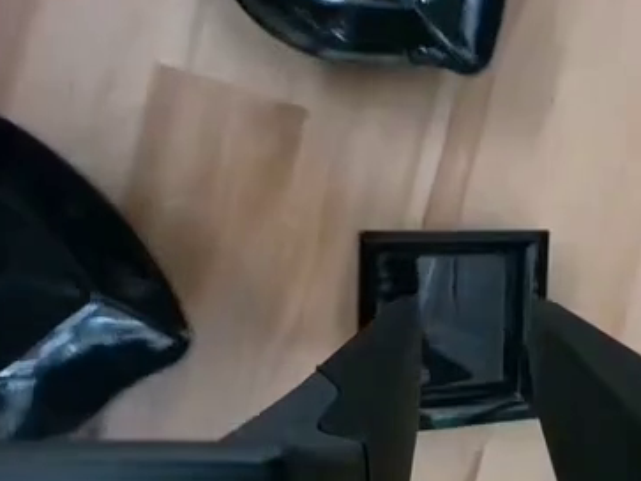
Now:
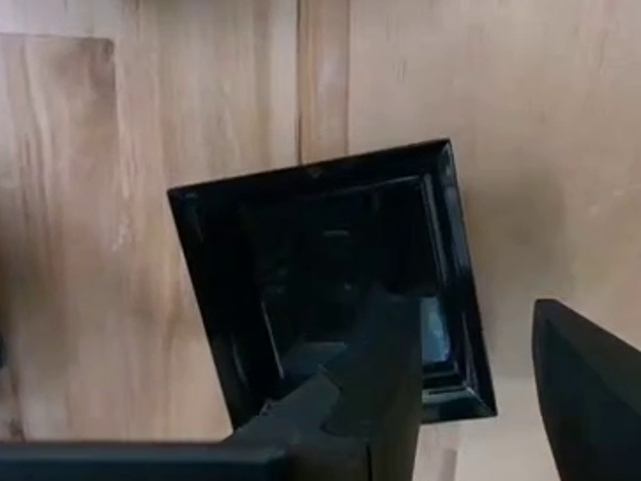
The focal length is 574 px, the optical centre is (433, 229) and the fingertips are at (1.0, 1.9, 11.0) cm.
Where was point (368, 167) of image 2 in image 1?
[493, 240]
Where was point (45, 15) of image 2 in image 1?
[256, 77]
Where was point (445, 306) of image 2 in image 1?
[510, 338]
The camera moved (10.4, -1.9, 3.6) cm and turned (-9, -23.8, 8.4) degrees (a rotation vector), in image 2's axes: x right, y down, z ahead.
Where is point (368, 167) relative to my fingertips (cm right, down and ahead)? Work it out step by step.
Same point in image 1: (493, 240)
Lens distortion: small
With the camera's turn undone = (493, 240) rotated by (9, 23.8, -8.4) degrees = (757, 113)
Shift in x = 757 - 368 = 389 px
Pixels from centre = 757 - 433 = 324 px
Depth = (focal length * move right - pixels from centre * move ahead) / shift = (574 * 10.4 - 324 * 3.6) / 389 = (5969.6 - 1166.4) / 389 = 4803.2 / 389 = 12.3 cm
Right of the camera = (x - centre x) * depth / focal length = (368 - 433) * 12.3 / 574 = -1.4 cm
Down from the camera = (y - centre y) * depth / focal length = (167 - 229) * 12.3 / 574 = -1.3 cm
From the fingertips = (right, down, depth) - fingertips = (-1.4, -1.3, 12.3) - (1.0, 1.9, 11.0) = (-2.4, -3.2, 1.3) cm
Between the fingers? no
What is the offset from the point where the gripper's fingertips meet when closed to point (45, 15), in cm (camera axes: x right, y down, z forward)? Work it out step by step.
Same point in image 1: (256, 77)
Lens distortion: small
With the camera's turn undone = (256, 77) rotated by (9, 23.8, -8.4) degrees = (470, -5)
Shift in x = 470 - 45 = 425 px
Pixels from centre = 470 - 433 = 37 px
Depth = (focal length * move right - pixels from centre * move ahead) / shift = (574 * 10.4 - 37 * 3.6) / 425 = (5969.6 - 133.2) / 425 = 5836.4 / 425 = 13.7 cm
Right of the camera ~ -9.4 cm
Down from the camera ~ -5.2 cm
From the fingertips = (right, down, depth) - fingertips = (-9.4, -5.2, 13.7) - (1.0, 1.9, 11.0) = (-10.4, -7.1, 2.7) cm
Between the fingers? no
